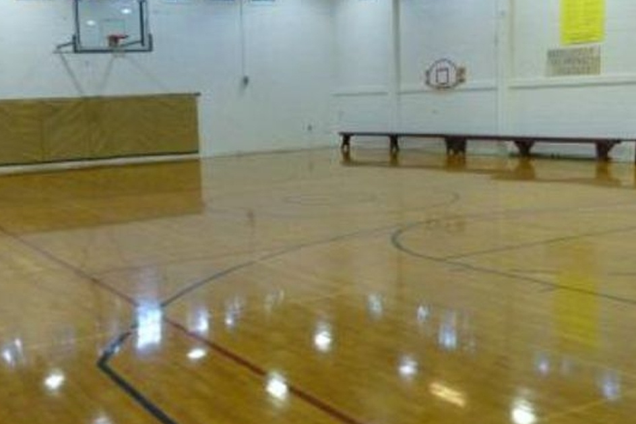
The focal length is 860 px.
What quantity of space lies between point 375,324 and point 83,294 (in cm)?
239

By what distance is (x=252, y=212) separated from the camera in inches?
422

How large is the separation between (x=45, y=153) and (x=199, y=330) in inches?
621

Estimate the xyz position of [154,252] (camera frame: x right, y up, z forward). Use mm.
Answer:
(-1535, -380, 8102)

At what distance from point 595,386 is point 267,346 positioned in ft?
5.90

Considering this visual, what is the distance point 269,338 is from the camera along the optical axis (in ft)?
16.5

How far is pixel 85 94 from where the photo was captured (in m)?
20.3

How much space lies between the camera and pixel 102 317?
223 inches

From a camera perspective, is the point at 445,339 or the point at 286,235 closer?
the point at 445,339

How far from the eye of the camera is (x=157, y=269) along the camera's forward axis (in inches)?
287

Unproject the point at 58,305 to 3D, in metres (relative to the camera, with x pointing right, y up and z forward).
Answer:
(-1.83, -0.66, 6.05)

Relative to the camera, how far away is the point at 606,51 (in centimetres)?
1631

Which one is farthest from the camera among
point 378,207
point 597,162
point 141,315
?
point 597,162

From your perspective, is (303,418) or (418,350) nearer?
(303,418)

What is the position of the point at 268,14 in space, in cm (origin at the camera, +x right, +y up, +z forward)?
(-130, 518, 2276)

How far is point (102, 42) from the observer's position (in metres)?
19.9

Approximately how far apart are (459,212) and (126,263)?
4201mm

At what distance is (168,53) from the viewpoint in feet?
69.9

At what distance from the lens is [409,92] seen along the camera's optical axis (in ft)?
71.0

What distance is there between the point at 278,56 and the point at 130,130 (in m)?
4.64

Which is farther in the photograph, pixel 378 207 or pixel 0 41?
pixel 0 41

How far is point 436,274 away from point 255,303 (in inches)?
60.4

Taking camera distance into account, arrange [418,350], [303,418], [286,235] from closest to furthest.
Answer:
[303,418], [418,350], [286,235]
